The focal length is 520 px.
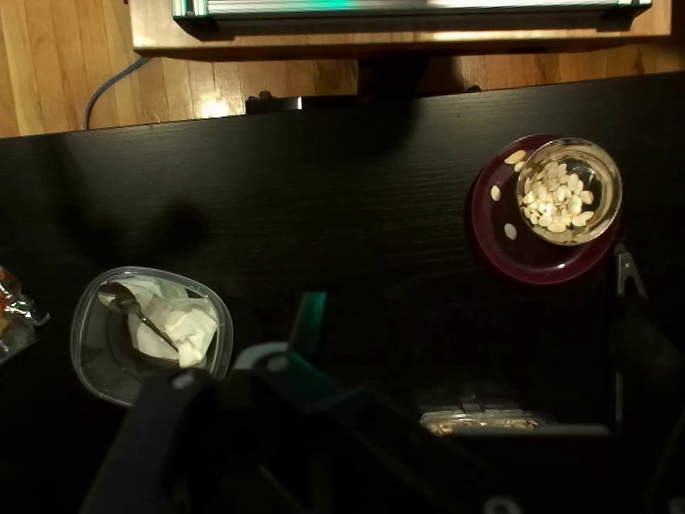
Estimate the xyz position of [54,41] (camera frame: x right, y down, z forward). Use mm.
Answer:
(-692, -519, 1299)

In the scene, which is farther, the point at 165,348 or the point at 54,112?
the point at 54,112

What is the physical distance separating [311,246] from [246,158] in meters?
0.14

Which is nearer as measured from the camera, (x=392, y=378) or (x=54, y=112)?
(x=392, y=378)

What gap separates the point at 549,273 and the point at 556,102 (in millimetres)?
211

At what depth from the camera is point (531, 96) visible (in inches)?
24.98

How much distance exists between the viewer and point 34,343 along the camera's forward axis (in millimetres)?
678

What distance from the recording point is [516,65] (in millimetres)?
1243

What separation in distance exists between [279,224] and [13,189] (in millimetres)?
328

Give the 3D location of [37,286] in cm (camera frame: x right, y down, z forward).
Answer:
(-37.9, 3.7, 67.2)

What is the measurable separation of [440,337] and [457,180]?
0.20m

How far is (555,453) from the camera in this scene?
0.09 metres

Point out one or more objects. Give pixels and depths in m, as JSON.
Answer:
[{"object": "silver bowl", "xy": [604, 170], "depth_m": 0.579}]

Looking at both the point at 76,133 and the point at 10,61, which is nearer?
the point at 76,133

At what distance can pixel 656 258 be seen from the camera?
643mm

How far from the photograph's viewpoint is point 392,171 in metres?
0.65

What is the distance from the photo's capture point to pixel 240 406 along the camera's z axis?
11.2 cm

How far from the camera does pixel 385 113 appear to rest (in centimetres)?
64.2
